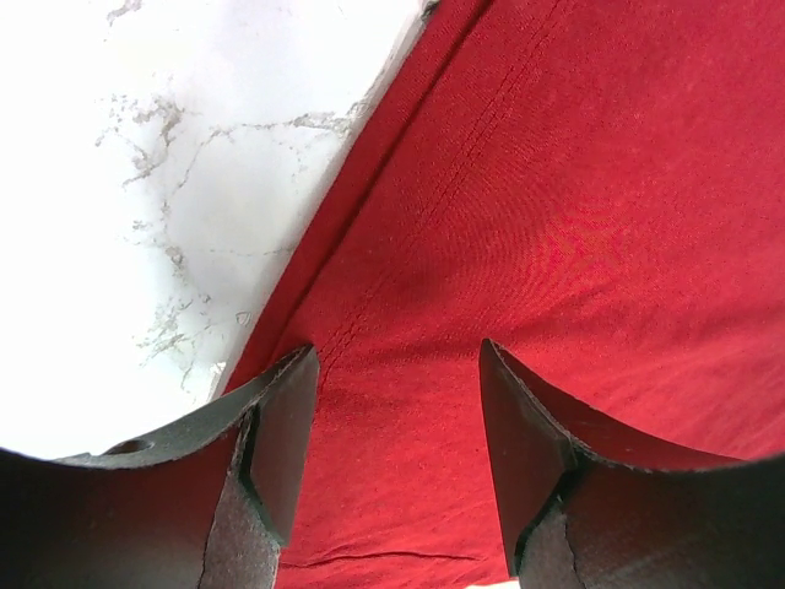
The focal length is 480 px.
For the next grasp on the cloth at <559, 187>, shift left or shift right? -> right
How far away along the pointing direction is the marble at <178, 131> from the gripper fingertips? -> 1.7 centimetres
The gripper must shift which way to line up with the marble at <178, 131>, left or right? -> left
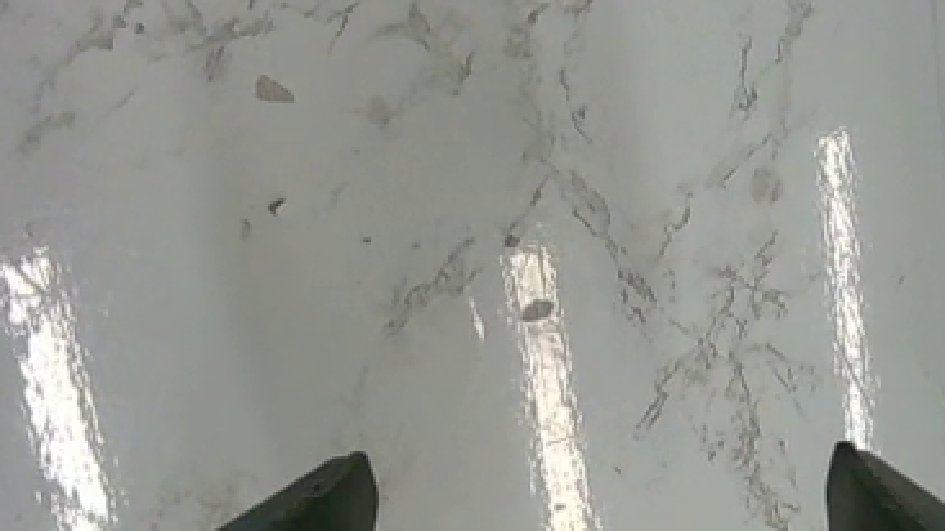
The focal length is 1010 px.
How far away along the pointing direction is the marble at <578, 127> from the gripper fingertips? -> 18.4 centimetres
